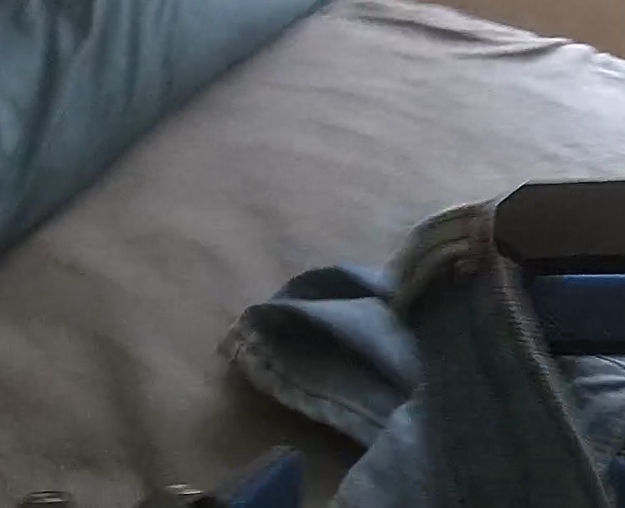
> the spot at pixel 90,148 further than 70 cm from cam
no
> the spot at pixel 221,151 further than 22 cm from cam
yes
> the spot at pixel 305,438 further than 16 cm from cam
yes
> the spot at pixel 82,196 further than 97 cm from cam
no
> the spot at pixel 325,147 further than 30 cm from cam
yes
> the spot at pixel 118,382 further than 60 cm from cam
no
